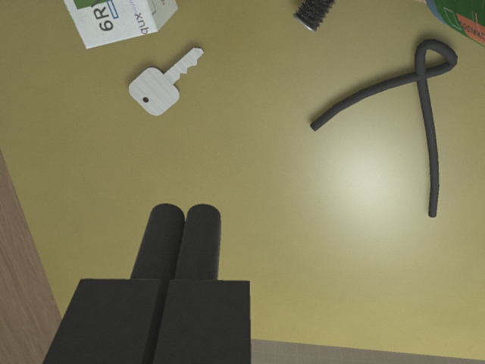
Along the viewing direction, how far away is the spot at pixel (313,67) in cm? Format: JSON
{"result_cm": 21.6}
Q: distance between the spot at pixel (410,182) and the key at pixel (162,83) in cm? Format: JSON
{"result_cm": 18.9}
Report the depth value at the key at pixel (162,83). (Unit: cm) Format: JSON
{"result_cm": 22.3}
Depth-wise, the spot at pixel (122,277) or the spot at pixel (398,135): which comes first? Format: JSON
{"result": "spot at pixel (398,135)"}
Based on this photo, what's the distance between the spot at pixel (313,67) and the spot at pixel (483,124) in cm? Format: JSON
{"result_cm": 12.1}
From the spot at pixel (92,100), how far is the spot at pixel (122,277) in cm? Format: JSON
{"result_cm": 18.3}
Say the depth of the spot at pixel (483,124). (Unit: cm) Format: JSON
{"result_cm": 23.4}
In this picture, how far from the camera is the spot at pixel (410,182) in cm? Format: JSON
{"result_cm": 26.4}
